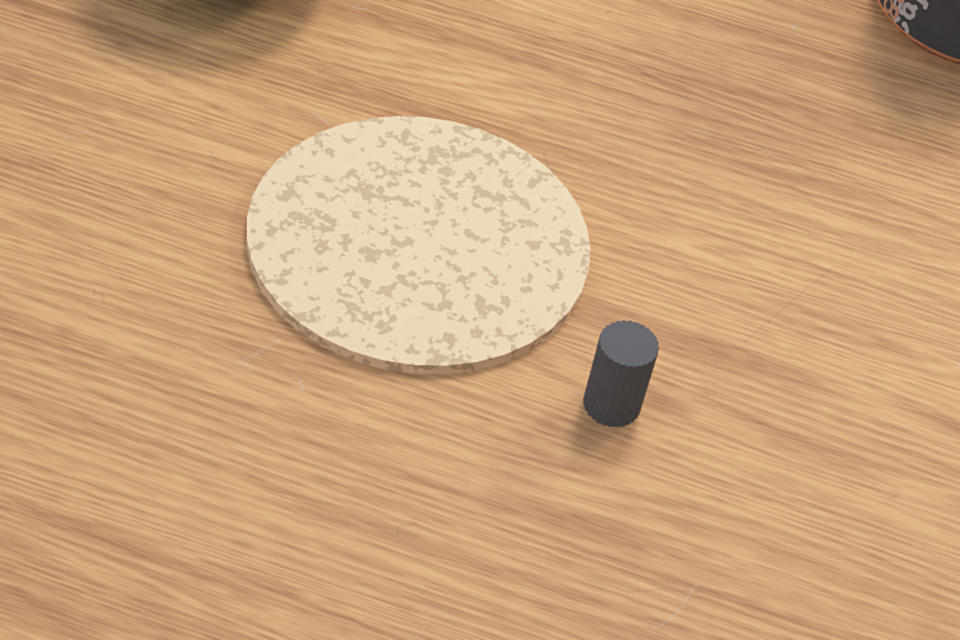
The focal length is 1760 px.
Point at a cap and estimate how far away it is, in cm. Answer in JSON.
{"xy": [620, 373], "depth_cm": 48.1}
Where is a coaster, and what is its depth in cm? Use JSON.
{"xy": [417, 245], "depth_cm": 53.0}
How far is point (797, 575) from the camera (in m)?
0.472
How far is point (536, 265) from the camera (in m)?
0.531
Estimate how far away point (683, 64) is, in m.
0.609
